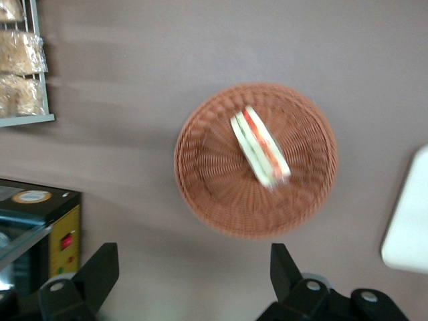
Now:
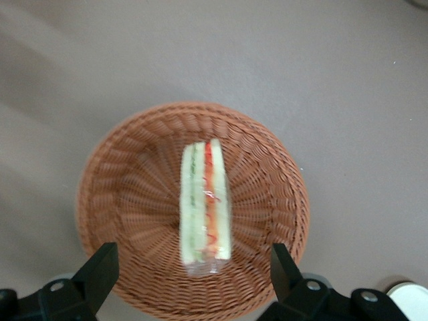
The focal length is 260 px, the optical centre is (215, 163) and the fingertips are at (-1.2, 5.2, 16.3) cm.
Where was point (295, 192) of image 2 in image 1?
[320, 125]
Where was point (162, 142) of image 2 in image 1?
[213, 125]
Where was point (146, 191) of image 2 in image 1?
[214, 162]
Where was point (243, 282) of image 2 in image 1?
[306, 195]
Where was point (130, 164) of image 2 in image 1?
[198, 148]
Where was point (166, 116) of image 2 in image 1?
[212, 105]
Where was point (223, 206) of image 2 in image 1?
[273, 144]
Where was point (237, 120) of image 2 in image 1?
[257, 88]
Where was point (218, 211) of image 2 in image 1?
[271, 148]
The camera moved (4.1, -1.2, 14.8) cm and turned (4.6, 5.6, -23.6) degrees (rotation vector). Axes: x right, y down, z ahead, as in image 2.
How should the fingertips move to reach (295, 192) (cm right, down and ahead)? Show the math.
In image 1: (320, 125)
Lens distortion: small
Without the rotation = (320, 125) rotated by (-4.6, -5.6, 23.6) degrees = (294, 185)
Shift in y = 185 - 192 = -7 px, too small to triangulate
Depth ~ 30.7 cm
Right of the camera = (x - centre x) * depth / focal length = (295 - 215) * 30.7 / 260 = 9.4 cm
Down from the camera = (y - centre y) * depth / focal length = (192 - 163) * 30.7 / 260 = 3.4 cm
Offset = (right, down, depth) - fingertips = (9.4, 3.4, 30.7) - (-1.2, 5.2, 16.3) = (10.6, -1.8, 14.4) cm
Between the fingers? no
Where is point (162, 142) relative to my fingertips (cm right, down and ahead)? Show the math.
In image 1: (213, 125)
Lens distortion: small
Without the rotation = (213, 125) rotated by (-4.6, -5.6, 23.6) degrees = (199, 143)
Shift in x = 199 - 162 = 37 px
Pixels from centre = 199 - 215 = -16 px
Depth = (focal length * move right - pixels from centre * move ahead) / shift = (260 * 4.1 - (-16) * 14.8) / 37 = (1066 - (-236.8)) / 37 = 1302.8 / 37 = 35.2 cm
Right of the camera = (x - centre x) * depth / focal length = (162 - 215) * 35.2 / 260 = -7.2 cm
Down from the camera = (y - centre y) * depth / focal length = (142 - 163) * 35.2 / 260 = -2.8 cm
Offset = (right, down, depth) - fingertips = (-7.2, -2.8, 35.2) - (-1.2, 5.2, 16.3) = (-6.0, -8.0, 18.9) cm
Between the fingers? no
